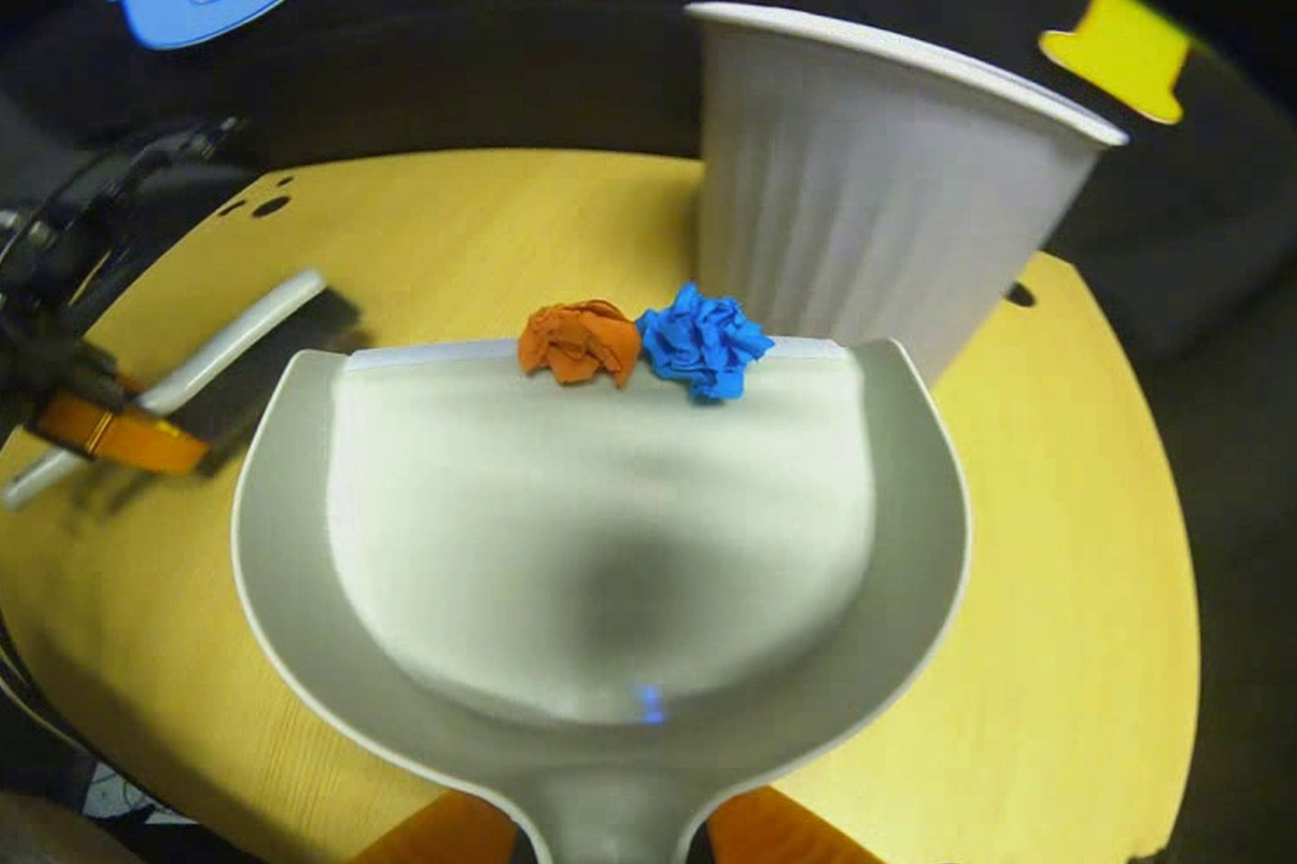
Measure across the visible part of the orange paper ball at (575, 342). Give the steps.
Actual span ≈ 4.0 cm
Opposite edges: (517, 341), (640, 345)
Span in the image = √((640 - 517)² + (345 - 341)²) = 123 px
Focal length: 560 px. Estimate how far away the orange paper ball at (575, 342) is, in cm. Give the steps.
Depth = focal length · actual span / span in the image = 560 · 4.0 / 123 = 18.2 cm
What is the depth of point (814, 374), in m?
0.180
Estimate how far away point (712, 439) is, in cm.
17.5
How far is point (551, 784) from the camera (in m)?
0.111
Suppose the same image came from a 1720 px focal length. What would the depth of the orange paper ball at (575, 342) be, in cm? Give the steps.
Depth = focal length · actual span / span in the image = 1720 · 4.0 / 123 = 55.9 cm
